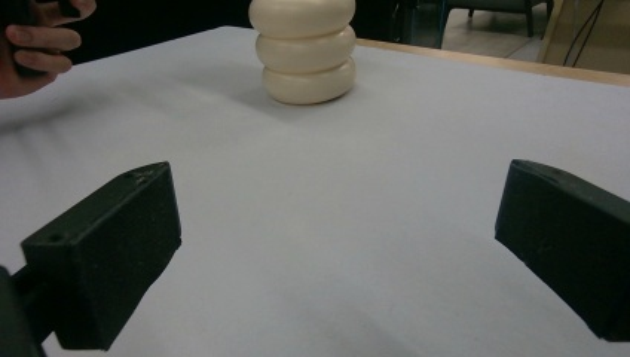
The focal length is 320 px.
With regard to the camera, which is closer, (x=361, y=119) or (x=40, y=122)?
(x=361, y=119)

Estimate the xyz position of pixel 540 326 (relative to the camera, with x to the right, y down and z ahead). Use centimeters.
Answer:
(9.4, 6.2, 13.4)

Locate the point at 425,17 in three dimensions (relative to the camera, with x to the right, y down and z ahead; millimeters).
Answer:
(602, -872, 1740)

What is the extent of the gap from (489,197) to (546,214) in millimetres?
139

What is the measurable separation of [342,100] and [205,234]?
0.204 metres

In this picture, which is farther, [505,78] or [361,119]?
[505,78]

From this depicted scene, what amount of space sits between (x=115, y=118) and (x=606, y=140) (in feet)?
1.466

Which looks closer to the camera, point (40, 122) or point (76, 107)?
point (40, 122)

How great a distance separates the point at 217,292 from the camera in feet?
0.532

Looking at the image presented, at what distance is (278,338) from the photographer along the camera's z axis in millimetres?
140

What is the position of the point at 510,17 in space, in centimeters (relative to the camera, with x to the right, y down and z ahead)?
(208.2, -171.1, 340.6)

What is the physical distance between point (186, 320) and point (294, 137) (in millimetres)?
171

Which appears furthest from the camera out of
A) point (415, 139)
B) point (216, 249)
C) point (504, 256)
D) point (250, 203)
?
point (415, 139)

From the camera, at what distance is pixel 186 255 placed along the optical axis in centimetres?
18.4

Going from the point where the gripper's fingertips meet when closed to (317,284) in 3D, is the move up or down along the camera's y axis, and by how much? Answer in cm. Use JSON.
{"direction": "down", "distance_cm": 4.6}

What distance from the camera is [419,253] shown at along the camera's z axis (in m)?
0.170

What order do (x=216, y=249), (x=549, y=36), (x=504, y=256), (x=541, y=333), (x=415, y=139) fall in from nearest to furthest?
(x=541, y=333), (x=504, y=256), (x=216, y=249), (x=415, y=139), (x=549, y=36)

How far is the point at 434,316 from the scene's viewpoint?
14.2cm

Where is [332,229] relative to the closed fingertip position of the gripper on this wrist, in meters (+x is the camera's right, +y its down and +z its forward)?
(0.002, 0.024, 0.078)

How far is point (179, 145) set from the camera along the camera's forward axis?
0.949 feet

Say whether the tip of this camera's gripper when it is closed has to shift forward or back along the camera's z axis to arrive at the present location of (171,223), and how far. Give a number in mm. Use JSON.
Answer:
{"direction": "back", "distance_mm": 26}

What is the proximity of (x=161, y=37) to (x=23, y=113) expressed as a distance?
1.631ft

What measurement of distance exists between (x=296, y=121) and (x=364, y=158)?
9.0 cm

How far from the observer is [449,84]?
34.7 centimetres

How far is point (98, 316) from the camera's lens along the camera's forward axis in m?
0.060

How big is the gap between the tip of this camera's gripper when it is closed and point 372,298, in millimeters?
66

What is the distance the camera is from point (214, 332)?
0.145 m
